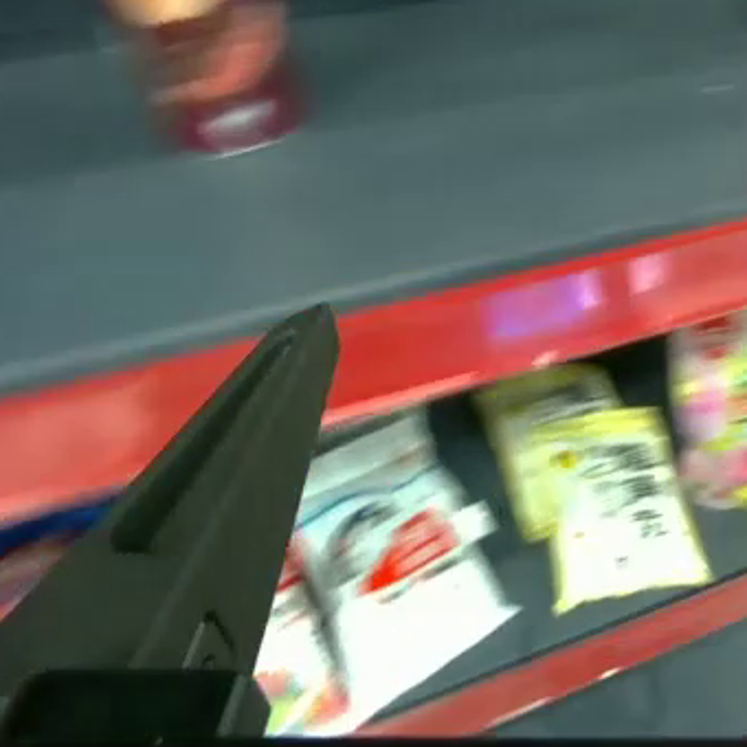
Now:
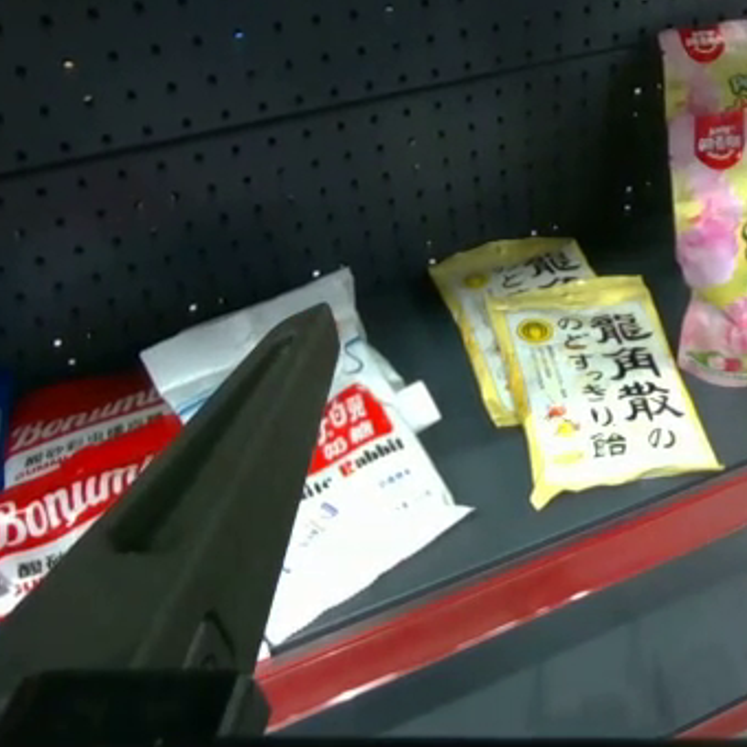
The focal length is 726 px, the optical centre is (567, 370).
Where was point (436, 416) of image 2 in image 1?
[495, 528]
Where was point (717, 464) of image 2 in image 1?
[708, 577]
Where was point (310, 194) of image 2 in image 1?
hidden
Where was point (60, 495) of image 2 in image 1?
hidden
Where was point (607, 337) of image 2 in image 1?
[623, 466]
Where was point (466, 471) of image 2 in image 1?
[512, 575]
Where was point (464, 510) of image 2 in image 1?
[511, 611]
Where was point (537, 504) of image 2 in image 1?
[560, 611]
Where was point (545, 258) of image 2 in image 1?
[577, 388]
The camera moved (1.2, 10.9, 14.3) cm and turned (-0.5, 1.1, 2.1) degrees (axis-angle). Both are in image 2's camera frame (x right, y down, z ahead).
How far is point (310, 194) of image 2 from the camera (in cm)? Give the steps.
In image 1: hidden, so can't triangulate
Depth ≈ 54.4 cm
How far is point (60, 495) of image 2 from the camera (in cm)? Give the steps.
In image 1: hidden, so can't triangulate
Depth ≈ 43.0 cm
